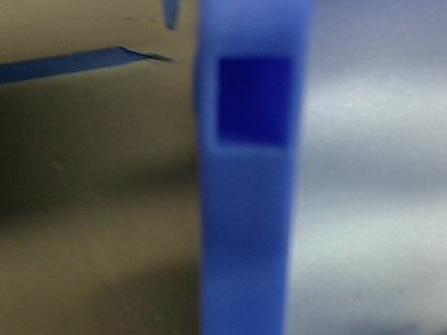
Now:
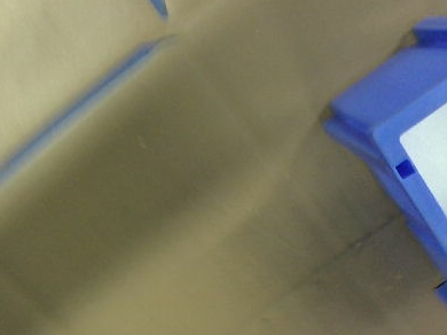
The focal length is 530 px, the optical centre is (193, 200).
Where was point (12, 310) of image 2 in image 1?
out of view
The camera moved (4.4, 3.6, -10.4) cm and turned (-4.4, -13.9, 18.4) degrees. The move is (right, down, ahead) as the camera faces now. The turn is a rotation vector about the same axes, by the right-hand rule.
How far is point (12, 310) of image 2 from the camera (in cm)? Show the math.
In image 1: out of view, so can't triangulate
Depth by eye ≈ 44.9 cm
